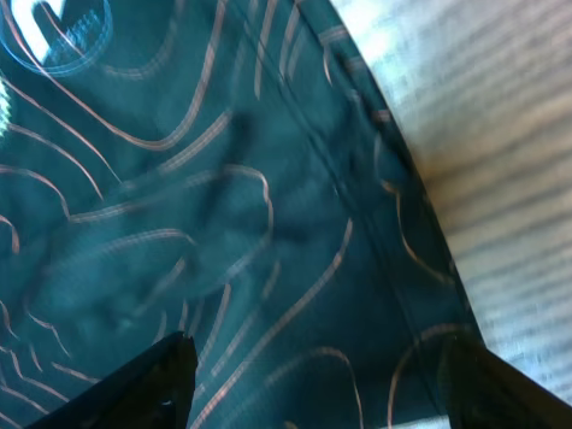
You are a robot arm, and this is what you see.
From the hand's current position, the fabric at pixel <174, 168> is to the left.
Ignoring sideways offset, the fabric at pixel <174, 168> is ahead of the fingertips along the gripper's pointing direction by 6 cm.
